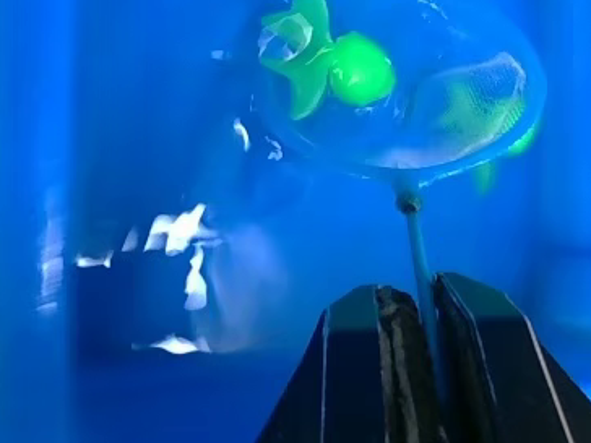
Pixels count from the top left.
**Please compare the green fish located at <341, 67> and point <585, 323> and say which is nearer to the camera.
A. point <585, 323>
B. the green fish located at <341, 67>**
B

